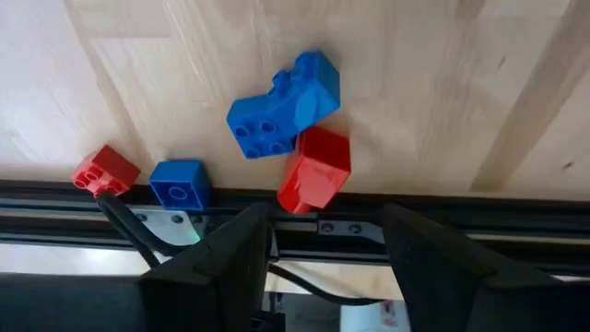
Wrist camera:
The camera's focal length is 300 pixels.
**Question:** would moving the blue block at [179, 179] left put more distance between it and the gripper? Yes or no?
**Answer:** Yes.

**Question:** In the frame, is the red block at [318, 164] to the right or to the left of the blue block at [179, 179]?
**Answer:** Right.

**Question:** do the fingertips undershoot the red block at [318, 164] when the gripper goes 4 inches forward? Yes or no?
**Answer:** No.

